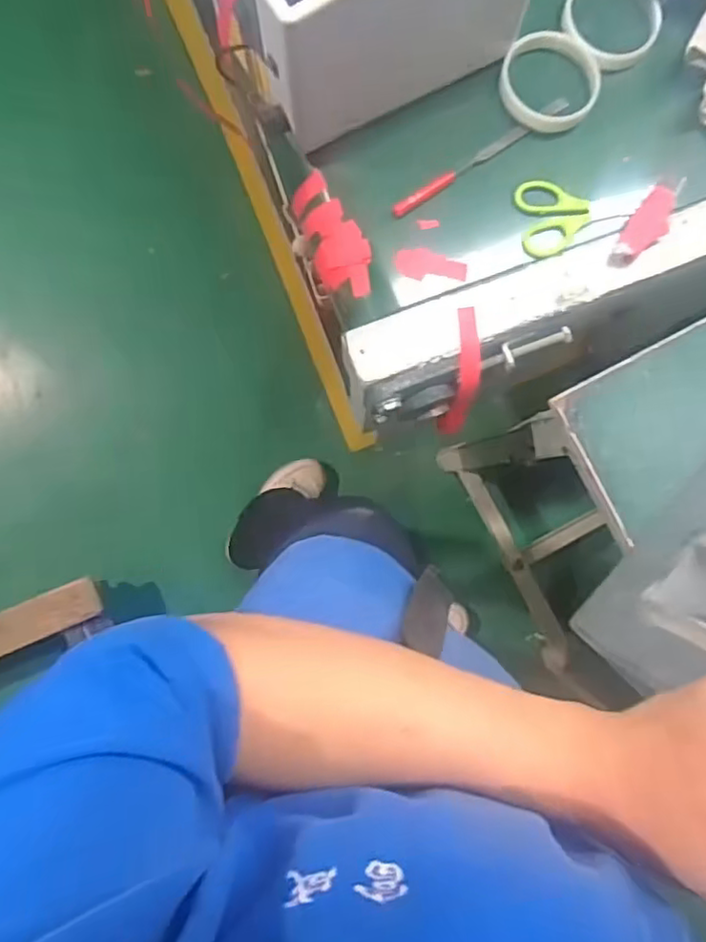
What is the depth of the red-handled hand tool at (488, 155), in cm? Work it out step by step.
Edge pixels: (393, 214), (567, 101)
Physical size parallel to the image plane ≈ 17.5 cm
Size in pixels = √((567 − 393)² + (214 − 101)²) = 207 px
Focal length ≈ 640 px
Distance from the camera = focal length × physical size ÷ size in pixels = 640 × 17.5 ÷ 207 = 54.1 cm
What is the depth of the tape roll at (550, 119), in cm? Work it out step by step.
Edge pixels: (550, 31), (550, 135)
Physical size parallel to the image plane ≈ 8.8 cm
Size in pixels = 135 − 31 = 104 px
Distance from the camera = focal length × physical size ÷ size in pixels = 640 × 8.8 ÷ 104 = 54.2 cm
